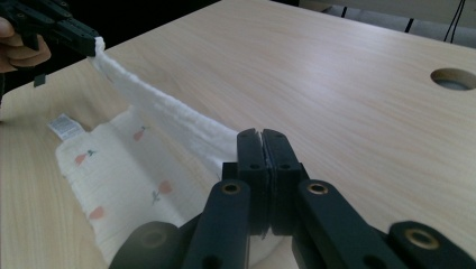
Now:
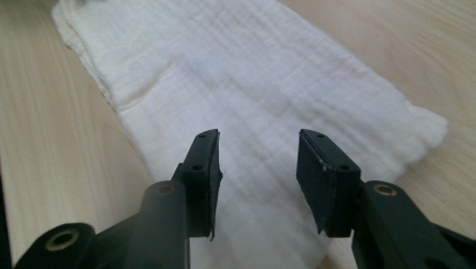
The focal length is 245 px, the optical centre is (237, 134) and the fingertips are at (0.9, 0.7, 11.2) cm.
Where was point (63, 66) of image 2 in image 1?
[57, 193]
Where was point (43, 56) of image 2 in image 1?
[43, 185]
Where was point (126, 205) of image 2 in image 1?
out of view
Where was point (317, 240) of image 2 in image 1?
out of view
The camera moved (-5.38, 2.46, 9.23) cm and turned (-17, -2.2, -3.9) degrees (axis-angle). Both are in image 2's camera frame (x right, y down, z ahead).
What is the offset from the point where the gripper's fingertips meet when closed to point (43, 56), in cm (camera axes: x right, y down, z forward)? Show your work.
Same point in image 1: (43, 185)
Lens distortion: small
Without the rotation = (43, 185) rotated by (17, 2.2, 3.9) degrees = (59, 99)
Shift in y = 99 - 56 = 43 px
Pixels from centre = 99 - 134 = -35 px
Depth = (focal length · move down - pixels from centre · move ahead) / shift = (245 · 2.46 - (-35) · 9.23) / 43 = (602.7 - (-323.05)) / 43 = 925.75 / 43 = 21.5 cm
Right of the camera ≈ -17.3 cm
Down from the camera ≈ -6.9 cm
Offset = (right, down, depth) - fingertips = (-17.3, -6.9, 21.5) - (0.9, 0.7, 11.2) = (-18.2, -7.6, 10.3) cm
Between the fingers? no
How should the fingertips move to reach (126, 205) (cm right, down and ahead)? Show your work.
Same point in image 1: out of view, so can't triangulate
Depth by eye ≈ 13.2 cm
Right of the camera = (x - centre x) · depth / focal length = (126 - 237) · 13.2 / 245 = -6.0 cm
Down from the camera = (y - centre y) · depth / focal length = (205 - 134) · 13.2 / 245 = 3.8 cm
Offset = (right, down, depth) - fingertips = (-6.0, 3.8, 13.2) - (0.9, 0.7, 11.2) = (-6.9, 3.1, 2.0) cm
Between the fingers? no
